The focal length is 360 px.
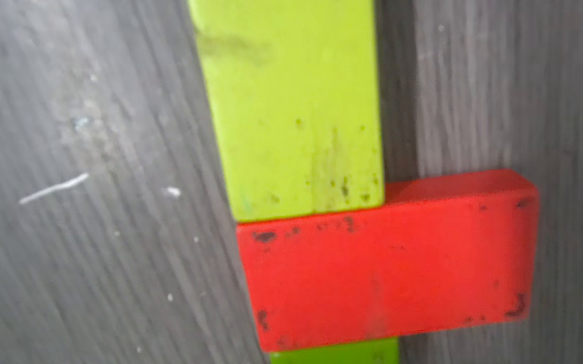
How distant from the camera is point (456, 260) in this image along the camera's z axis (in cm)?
7.1

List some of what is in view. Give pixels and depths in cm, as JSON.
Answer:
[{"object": "red block", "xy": [388, 265], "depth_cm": 7.3}, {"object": "lime green block", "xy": [289, 42], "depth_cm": 6.4}]

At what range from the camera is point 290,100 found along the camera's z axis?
0.066 meters

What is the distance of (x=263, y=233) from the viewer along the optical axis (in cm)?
7.4

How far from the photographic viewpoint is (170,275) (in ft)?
0.309

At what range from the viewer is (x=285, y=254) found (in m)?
0.074

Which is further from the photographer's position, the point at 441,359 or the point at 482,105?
the point at 441,359

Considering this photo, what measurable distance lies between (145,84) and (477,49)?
0.229 feet

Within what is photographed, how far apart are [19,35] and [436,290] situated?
3.78 inches

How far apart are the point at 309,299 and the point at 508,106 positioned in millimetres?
59

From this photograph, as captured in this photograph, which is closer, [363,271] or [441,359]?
[363,271]

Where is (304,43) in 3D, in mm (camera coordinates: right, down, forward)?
(3, -22, 63)

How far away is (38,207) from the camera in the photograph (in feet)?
0.301

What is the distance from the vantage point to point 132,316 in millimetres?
98

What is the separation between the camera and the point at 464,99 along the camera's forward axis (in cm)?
7.5

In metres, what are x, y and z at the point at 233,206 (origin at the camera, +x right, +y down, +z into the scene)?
(-0.011, 0.005, 0.073)

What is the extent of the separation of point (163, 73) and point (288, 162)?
3.2cm
